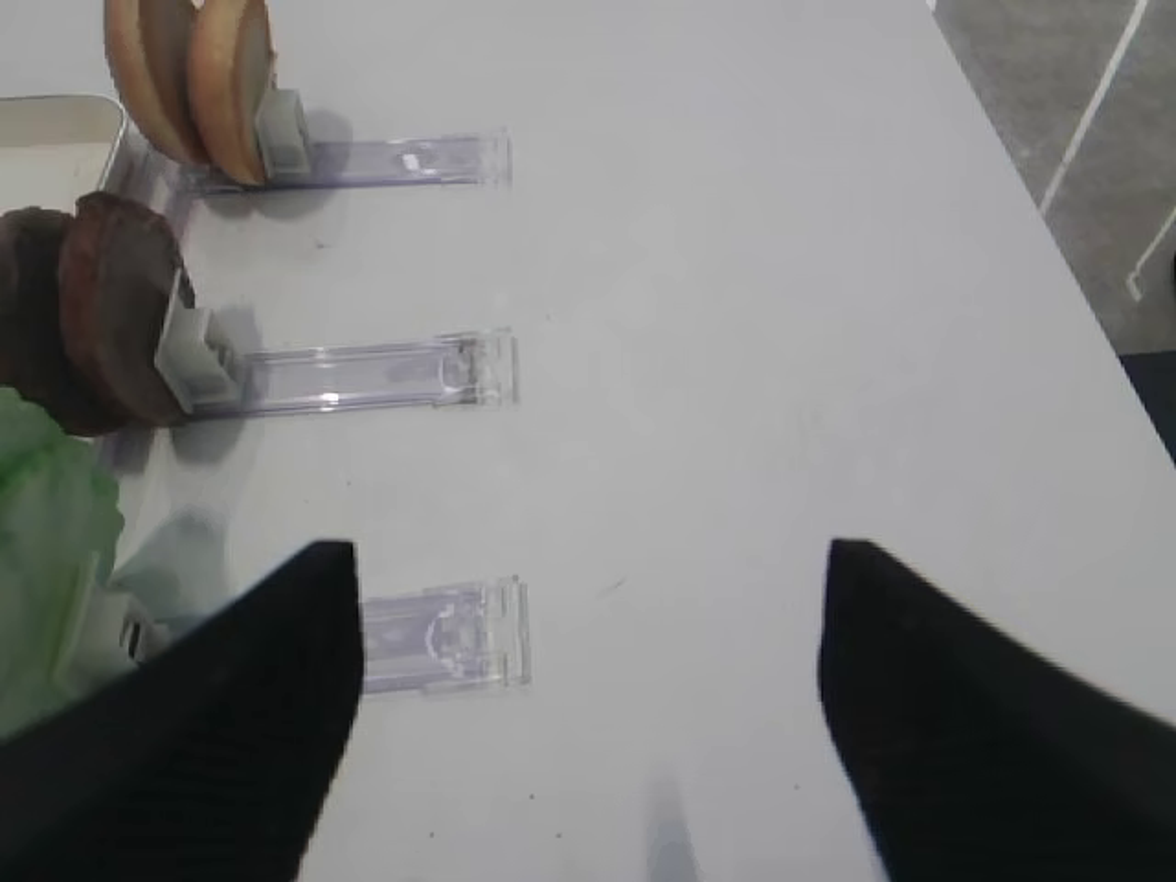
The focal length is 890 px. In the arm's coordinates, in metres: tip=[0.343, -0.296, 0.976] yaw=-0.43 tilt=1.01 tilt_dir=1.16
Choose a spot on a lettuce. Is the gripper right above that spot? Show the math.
Lettuce: at (46, 552)
Where the gripper would land: (601, 866)
Error right in the picture: about -0.144 m
Error up in the picture: about 0.059 m
Picture right, in the arm's axes = (cos(yaw), sin(yaw)) = (cos(-0.43), sin(-0.43)) = (0.909, -0.417)
Picture up, in the arm's axes = (-sin(yaw), cos(yaw)) = (0.417, 0.909)
Move = error right * picture right + error up * picture up = -0.144 * (0.909, -0.417) + 0.059 * (0.417, 0.909) = (-0.106, 0.114) m
New position = tip + move = (0.343, -0.296) + (-0.106, 0.114) = (0.237, -0.182) m
Length of the move = sqrt((-0.106)^2 + 0.114^2) = 0.156 m
Lined up (within 0.02 m)? 0.156 >= 0.02, so no
